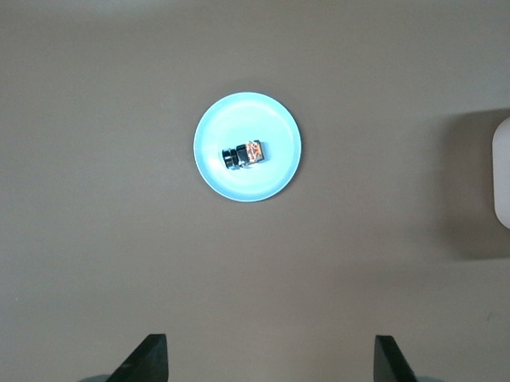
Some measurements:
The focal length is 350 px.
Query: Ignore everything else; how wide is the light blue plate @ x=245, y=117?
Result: 18.6 centimetres
